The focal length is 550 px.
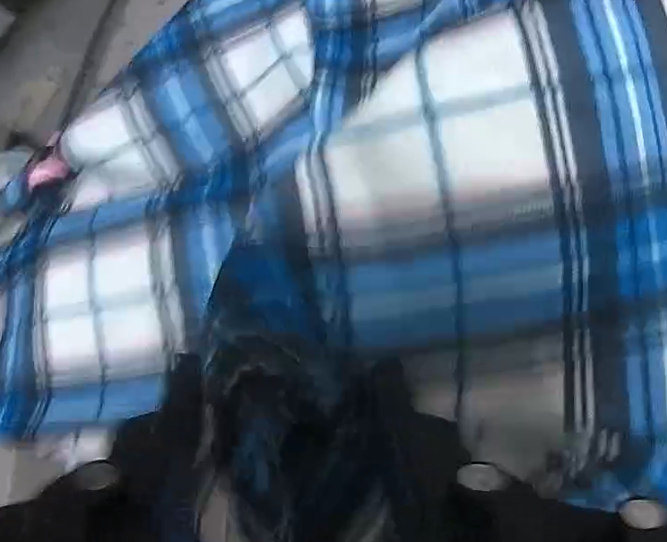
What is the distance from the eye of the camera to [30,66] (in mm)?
1635

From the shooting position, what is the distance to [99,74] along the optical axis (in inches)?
50.92

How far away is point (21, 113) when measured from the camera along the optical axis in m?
1.526

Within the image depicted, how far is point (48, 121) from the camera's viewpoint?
1375mm
